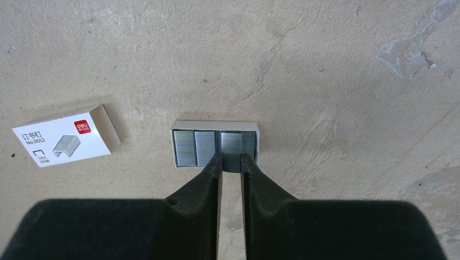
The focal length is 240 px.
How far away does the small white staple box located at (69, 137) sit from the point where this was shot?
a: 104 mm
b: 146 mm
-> b: 146 mm
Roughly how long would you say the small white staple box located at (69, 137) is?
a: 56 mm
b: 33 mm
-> a: 56 mm
